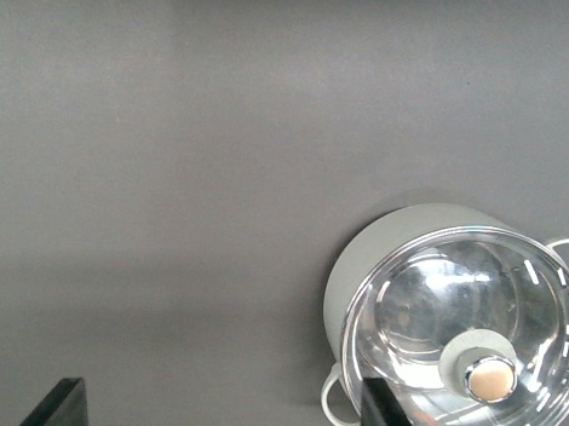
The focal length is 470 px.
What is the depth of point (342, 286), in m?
0.504
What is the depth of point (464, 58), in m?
0.521
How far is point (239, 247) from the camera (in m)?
0.572
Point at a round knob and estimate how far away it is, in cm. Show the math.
Location: (490, 380)
Opposite edges: (472, 395), (509, 365)
Apparent size = √((509 − 472)² + (395 − 365)²) = 48 px
True size ≈ 4.0 cm
Depth = focal length × true size / apparent size = 470 × 4.0 / 48 = 39.2 cm
